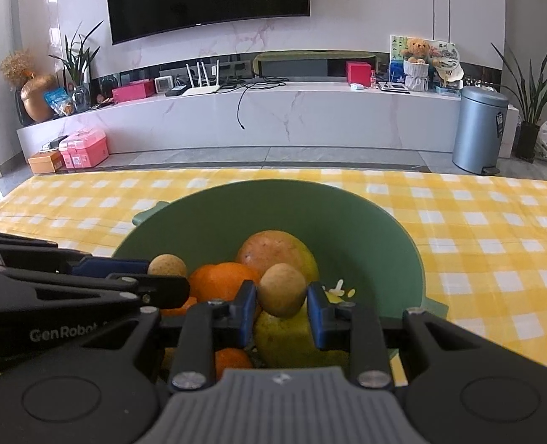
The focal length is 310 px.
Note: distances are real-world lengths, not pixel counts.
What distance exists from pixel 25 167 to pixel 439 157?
289.1 centimetres

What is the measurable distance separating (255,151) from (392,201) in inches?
51.20

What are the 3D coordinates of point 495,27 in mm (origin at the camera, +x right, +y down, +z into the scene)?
(1301, -1139, 1233)

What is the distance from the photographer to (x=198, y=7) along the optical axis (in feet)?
4.600

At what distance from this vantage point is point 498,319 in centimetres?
21.0

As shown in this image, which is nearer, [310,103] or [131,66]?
[310,103]

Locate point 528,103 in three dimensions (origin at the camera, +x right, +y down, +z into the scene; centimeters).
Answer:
(152.9, -70.7, 132.5)

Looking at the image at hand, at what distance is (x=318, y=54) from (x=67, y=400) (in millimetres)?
1839

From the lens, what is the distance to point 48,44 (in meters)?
1.616

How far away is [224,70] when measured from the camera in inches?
66.12

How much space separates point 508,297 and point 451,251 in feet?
0.266

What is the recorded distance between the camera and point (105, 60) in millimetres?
1707

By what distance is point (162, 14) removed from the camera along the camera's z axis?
143.6 centimetres

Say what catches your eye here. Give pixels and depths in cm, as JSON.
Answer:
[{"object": "yellow-green pear", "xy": [287, 338], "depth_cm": 16.2}, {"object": "yellow-and-white checked cloth", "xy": [518, 267], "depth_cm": 25.3}]

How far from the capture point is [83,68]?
5.500 feet

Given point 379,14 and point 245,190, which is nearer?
point 245,190

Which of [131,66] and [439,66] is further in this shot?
[131,66]

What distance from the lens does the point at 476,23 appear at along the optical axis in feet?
4.133
